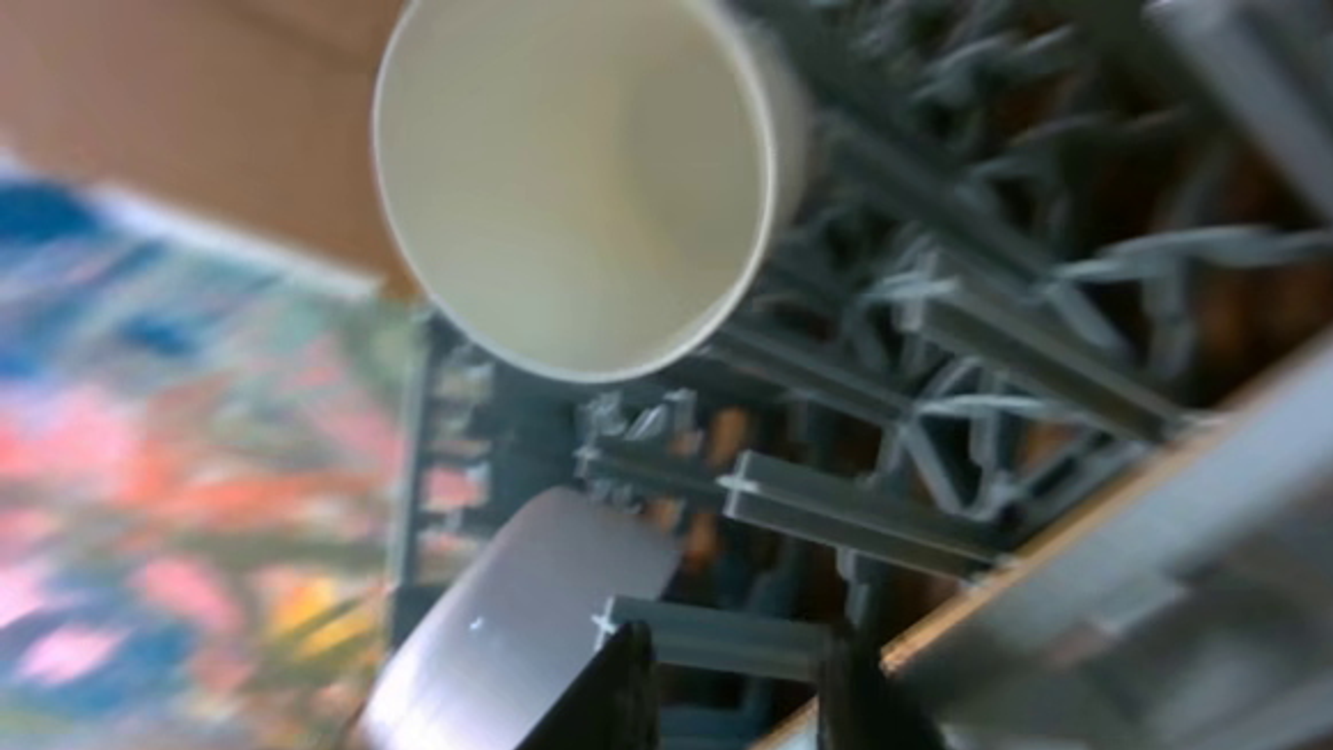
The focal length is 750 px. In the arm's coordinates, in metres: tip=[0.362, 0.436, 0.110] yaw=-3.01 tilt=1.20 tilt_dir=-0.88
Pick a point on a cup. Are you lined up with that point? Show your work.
Cup: at (588, 129)
Where the gripper would land if lowered straight down: (1156, 725)
Offset right in the picture ≈ -0.024 m
Offset up in the picture ≈ 0.108 m
Picture right, in the arm's axes = (cos(yaw), sin(yaw)) = (cos(-3.01), sin(-3.01)) = (-0.991, -0.131)
Picture up, in the arm's axes = (-sin(yaw), cos(yaw)) = (0.131, -0.991)
Move = offset right * picture right + offset up * picture up = -0.024 * (-0.991, -0.131) + 0.108 * (0.131, -0.991) = (0.038, -0.104) m
New position = tip + move = (0.362, 0.436) + (0.038, -0.104) = (0.400, 0.332) m
Length of the move = sqrt(0.038^2 + (-0.104)^2) = 0.111 m
Lined up (within 0.02 m)? 0.111 >= 0.02, so no
